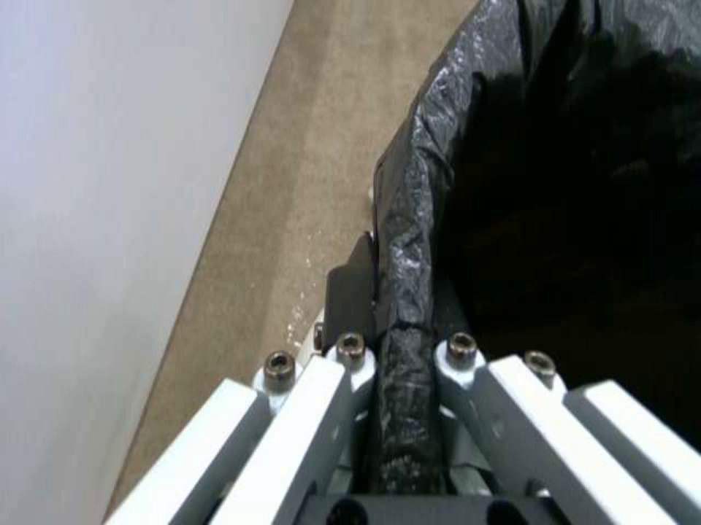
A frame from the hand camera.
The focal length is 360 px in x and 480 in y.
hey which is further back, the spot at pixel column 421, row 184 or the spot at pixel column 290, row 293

the spot at pixel column 290, row 293

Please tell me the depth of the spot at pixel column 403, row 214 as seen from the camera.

roughly 4.3 in

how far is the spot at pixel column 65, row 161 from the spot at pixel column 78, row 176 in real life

roughly 0.7 in

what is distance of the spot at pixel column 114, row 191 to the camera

roughly 16.4 in

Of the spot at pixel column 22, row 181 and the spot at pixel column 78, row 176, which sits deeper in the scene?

the spot at pixel column 78, row 176

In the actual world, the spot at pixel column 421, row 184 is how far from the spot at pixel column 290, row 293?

roughly 21.0 in

